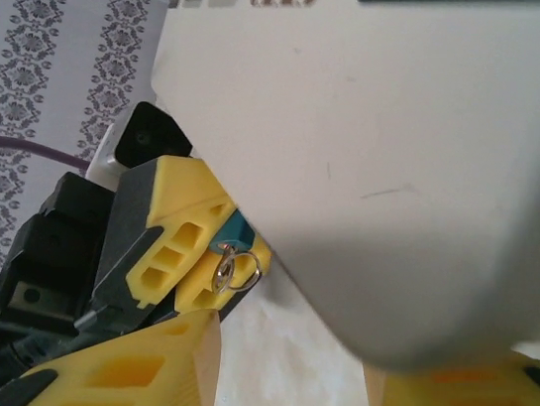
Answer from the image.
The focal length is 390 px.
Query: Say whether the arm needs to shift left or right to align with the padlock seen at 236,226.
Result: For the padlock seen at 236,226, it's left.
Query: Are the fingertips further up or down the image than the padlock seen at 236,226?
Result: The fingertips are further down in the image.
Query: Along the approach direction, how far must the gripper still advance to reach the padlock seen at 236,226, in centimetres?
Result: About 5.4 cm.
